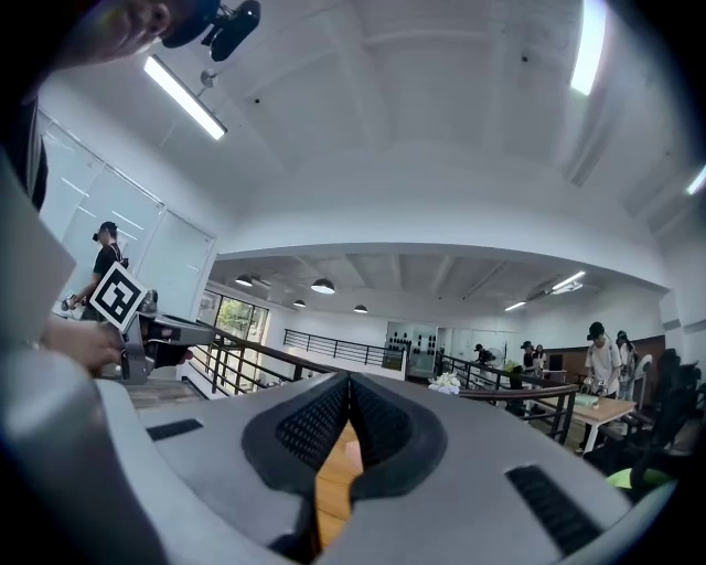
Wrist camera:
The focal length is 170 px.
> Work out how far the surface at x=439, y=179 is from the camera's viewpoint. Reply in plain English.
The distance from the camera to the surface at x=439, y=179 is 5.0 ft.
> Depth of the surface at x=242, y=269 minus depth of the surface at x=295, y=158? Reply in plain English.
Measured from the camera, the surface at x=242, y=269 sits behind the surface at x=295, y=158 by 10.2 ft.
> In this picture, how far from the camera is the surface at x=289, y=270? Reply in plain English.
Relative to the camera, the surface at x=289, y=270 sits at a depth of 20.1 ft.
> Taking the surface at x=436, y=209 as the reference, how far behind it is the surface at x=342, y=220 in depth? Reply in plain English.
How much farther the surface at x=342, y=220 is than the surface at x=436, y=209 from the camera: 0.9 ft.
